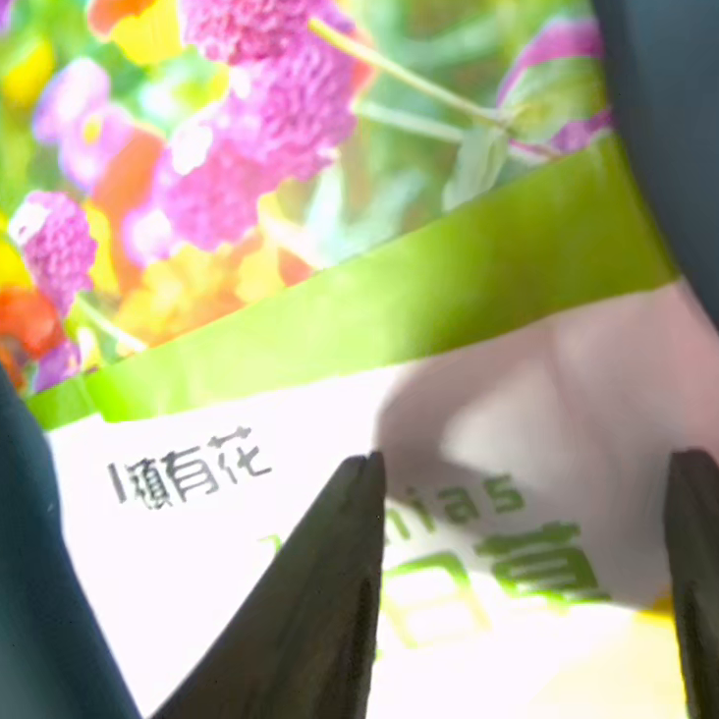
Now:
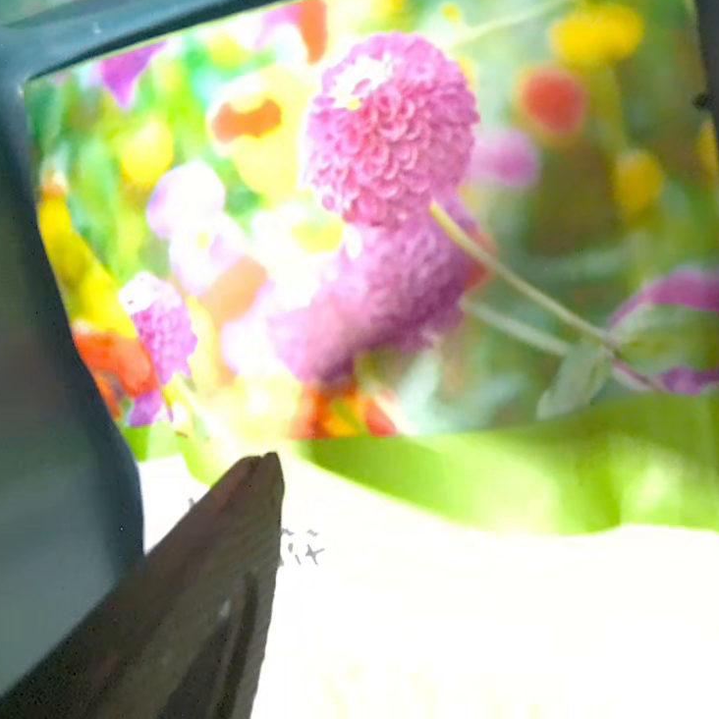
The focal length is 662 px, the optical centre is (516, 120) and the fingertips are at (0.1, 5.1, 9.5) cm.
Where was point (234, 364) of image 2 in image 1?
[137, 258]
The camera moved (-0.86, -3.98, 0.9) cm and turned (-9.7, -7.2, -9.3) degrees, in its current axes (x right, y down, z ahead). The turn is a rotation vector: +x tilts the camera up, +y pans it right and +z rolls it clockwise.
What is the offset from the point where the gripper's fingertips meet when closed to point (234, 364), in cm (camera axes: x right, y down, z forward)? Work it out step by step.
In image 1: (137, 258)
Lens distortion: small
Corrected for the turn = (137, 258) rotated by (9.7, 7.2, 9.3) degrees = (237, 88)
Disparity in y = 88 - 364 = -276 px
Pixels from centre = 88 - 120 = -32 px
Depth = (focal length · move down - pixels from centre · move ahead) / disparity = (662 · (-3.98) - (-32) · 0.9) / (-276) = (-2634.76 - (-28.8)) / (-276) = -2605.96 / (-276) = 9.4 cm
Right of the camera ≈ -4.0 cm
Down from the camera ≈ 3.2 cm
From the fingertips = (right, down, depth) - fingertips = (-4.0, 3.2, 9.4) - (0.1, 5.1, 9.5) = (-4.1, -1.9, -0.1) cm
Between the fingers? maybe
